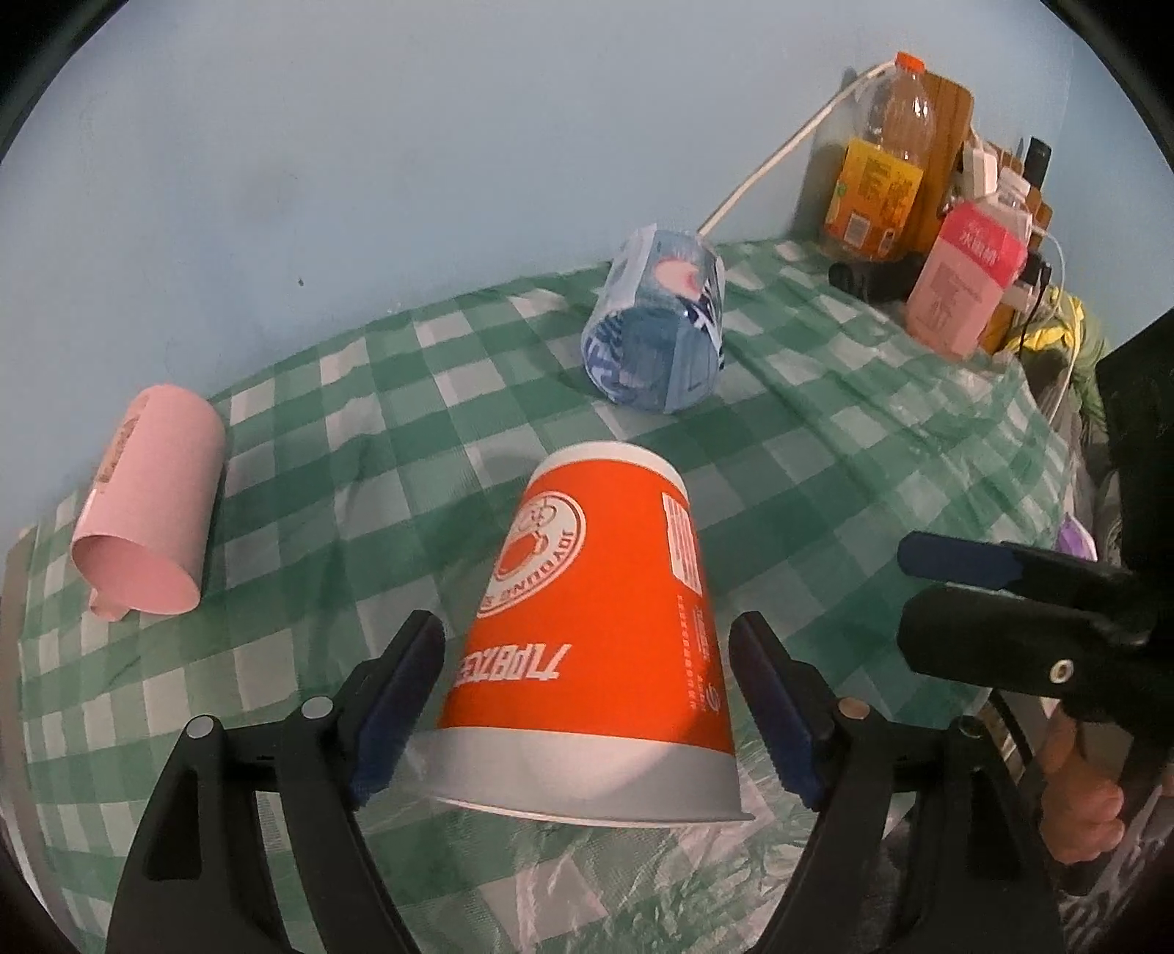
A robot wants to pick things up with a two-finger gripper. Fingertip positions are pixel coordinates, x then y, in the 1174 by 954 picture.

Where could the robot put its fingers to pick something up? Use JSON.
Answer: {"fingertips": [[588, 292], [731, 323]]}

